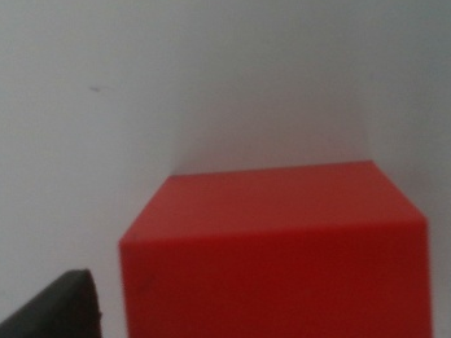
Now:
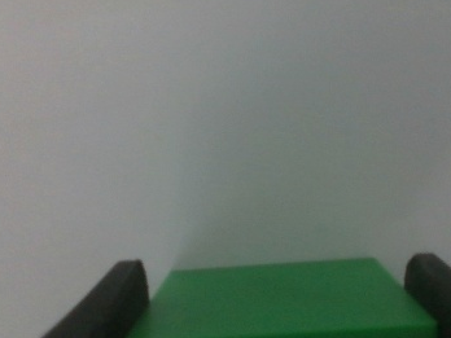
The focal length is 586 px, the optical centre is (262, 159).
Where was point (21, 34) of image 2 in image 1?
out of view
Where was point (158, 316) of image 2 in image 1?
on the gripper
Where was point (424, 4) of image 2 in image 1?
out of view
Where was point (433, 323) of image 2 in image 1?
on the gripper
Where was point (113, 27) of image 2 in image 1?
out of view
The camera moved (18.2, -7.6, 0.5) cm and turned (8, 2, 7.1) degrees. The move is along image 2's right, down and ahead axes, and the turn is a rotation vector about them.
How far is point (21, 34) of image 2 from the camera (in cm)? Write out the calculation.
In image 1: out of view, so can't triangulate
Depth by eye ≈ 14.8 cm
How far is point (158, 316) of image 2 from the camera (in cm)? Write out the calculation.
In image 1: it moves with the camera, so can't triangulate
Depth by eye ≈ 11.1 cm
